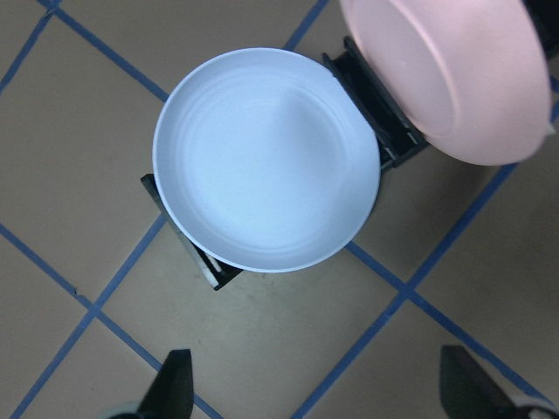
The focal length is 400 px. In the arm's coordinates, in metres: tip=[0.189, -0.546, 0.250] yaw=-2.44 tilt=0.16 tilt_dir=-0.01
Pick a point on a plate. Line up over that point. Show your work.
Plate: pixel (266, 163)
Where the gripper would land: (326, 263)
Offset right in the picture ≈ -0.052 m
Offset up in the picture ≈ 0.101 m
Picture right, in the arm's axes = (cos(yaw), sin(yaw)) = (cos(-2.44), sin(-2.44)) = (-0.764, -0.645)
Picture up, in the arm's axes = (-sin(yaw), cos(yaw)) = (0.645, -0.764)
Move = offset right * picture right + offset up * picture up = -0.052 * (-0.764, -0.645) + 0.101 * (0.645, -0.764) = (0.105, -0.044) m
Target = tip + move = (0.189, -0.546) + (0.105, -0.044) = (0.294, -0.590) m
Distance to move = sqrt(0.105^2 + (-0.044)^2) = 0.114 m
Lined up before moving (within 0.02 m)? 0.114 >= 0.02, so no
